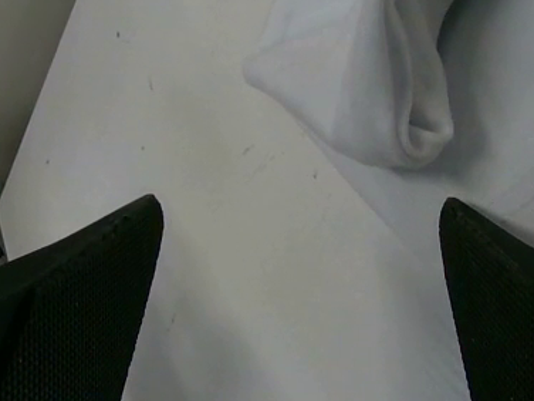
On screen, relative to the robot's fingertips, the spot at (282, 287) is lower.
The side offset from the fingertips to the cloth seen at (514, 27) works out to 5.4 centimeters to the right.
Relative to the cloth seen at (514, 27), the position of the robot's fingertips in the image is lower.
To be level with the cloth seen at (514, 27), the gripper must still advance 2.9 centimeters.
